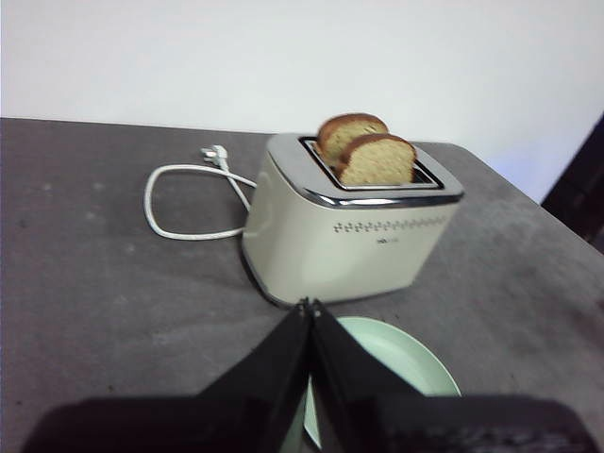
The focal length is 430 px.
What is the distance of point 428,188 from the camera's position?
0.518 metres

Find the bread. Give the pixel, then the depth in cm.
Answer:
[377,160], 48.8 cm

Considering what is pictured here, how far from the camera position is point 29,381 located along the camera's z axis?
39.1cm

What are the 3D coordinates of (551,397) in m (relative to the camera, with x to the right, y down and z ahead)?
(0.315, 0.222, 0.558)

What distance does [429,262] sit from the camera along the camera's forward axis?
72.0 cm

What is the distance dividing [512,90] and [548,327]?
78.3cm

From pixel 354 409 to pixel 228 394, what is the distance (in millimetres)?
25

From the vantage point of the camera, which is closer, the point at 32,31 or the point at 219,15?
the point at 32,31

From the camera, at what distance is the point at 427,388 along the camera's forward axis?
0.490m

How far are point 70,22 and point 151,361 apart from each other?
54.7 cm

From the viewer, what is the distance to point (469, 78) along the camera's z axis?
1109 millimetres

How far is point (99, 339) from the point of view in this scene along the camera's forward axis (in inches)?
17.49

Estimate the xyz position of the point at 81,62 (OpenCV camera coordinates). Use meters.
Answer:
(-0.374, -0.271, 0.709)

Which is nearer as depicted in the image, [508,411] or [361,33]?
[508,411]

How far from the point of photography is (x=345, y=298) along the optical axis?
1.855ft

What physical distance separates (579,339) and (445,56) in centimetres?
69.1

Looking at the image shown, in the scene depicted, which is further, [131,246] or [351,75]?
[351,75]

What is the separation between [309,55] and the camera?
87.6 centimetres
